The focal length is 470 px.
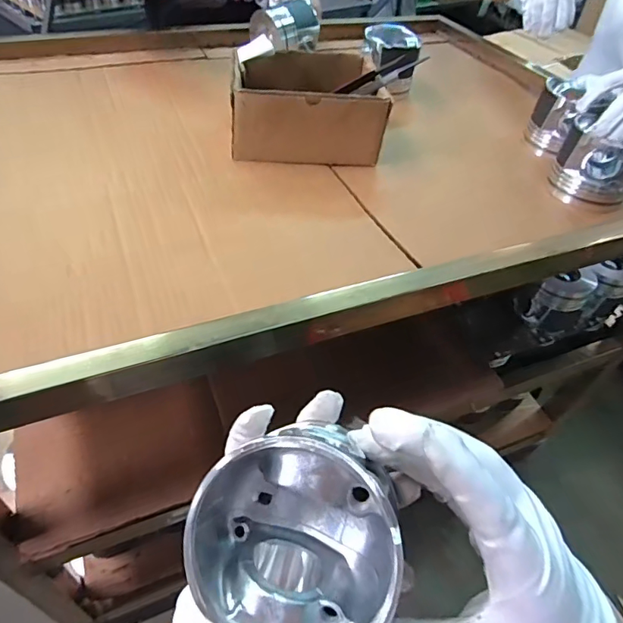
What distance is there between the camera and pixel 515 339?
29.73 inches

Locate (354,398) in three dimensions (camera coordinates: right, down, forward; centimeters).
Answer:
(5.6, 11.4, 63.8)

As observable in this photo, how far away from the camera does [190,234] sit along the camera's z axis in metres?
0.50

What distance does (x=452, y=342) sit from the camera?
0.69m

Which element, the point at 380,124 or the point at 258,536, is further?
the point at 380,124

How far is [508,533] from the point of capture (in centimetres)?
20.2

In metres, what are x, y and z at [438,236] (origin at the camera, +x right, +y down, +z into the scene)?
(0.144, -0.086, 0.543)

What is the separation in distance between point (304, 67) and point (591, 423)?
1.47m

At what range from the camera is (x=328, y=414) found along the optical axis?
0.29 m

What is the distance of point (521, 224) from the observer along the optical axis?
1.860 feet

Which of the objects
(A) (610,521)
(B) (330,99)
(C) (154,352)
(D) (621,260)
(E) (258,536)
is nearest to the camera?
(E) (258,536)

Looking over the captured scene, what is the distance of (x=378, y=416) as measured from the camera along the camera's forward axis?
0.23m

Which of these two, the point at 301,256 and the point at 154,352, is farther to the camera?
the point at 301,256

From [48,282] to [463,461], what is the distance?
0.40m

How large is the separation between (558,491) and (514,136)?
1319 millimetres

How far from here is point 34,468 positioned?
0.51m

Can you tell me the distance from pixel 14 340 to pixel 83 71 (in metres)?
0.56

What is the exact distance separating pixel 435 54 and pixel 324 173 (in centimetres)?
55.1

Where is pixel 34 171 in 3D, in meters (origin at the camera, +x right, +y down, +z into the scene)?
(-0.342, -0.173, 0.556)

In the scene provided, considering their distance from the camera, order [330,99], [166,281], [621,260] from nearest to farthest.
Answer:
[166,281]
[330,99]
[621,260]

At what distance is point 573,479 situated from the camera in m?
1.60

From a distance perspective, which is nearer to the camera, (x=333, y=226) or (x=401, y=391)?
(x=333, y=226)

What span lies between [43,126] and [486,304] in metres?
0.71
